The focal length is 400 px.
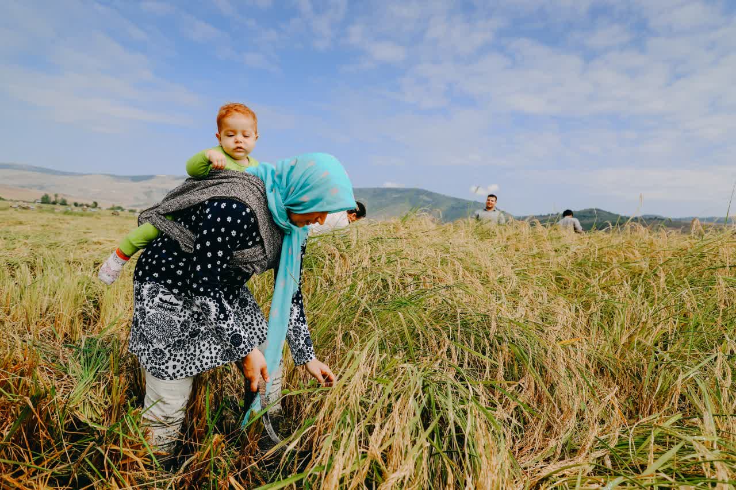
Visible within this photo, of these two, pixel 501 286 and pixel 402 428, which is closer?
pixel 402 428

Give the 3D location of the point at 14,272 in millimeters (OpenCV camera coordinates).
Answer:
(-3149, 246, 3553)

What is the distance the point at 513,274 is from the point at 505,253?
3.83ft

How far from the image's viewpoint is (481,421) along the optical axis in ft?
4.45

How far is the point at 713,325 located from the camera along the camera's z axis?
85.5 inches

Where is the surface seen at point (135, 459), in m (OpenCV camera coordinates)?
(-0.77, 0.71, 1.31)

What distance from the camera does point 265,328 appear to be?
1.58 metres

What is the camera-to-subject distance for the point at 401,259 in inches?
101

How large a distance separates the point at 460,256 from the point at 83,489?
2288mm

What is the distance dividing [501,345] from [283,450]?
1071mm

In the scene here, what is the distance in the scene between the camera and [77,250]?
4.51 metres

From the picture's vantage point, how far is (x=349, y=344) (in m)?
1.93

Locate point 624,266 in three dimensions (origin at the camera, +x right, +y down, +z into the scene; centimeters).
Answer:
(197, 17, 305)

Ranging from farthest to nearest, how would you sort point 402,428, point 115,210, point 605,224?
point 115,210, point 605,224, point 402,428

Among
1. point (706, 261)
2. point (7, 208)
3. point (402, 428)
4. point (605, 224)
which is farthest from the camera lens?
point (7, 208)

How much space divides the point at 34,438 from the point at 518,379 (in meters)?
1.90

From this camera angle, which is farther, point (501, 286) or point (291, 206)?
point (501, 286)

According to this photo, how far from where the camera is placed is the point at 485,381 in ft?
4.99

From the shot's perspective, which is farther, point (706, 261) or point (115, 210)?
point (115, 210)

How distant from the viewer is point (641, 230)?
411cm

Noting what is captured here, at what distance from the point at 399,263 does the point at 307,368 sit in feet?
3.30

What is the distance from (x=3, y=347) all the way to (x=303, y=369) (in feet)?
4.31

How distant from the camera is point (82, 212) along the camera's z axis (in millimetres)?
14992
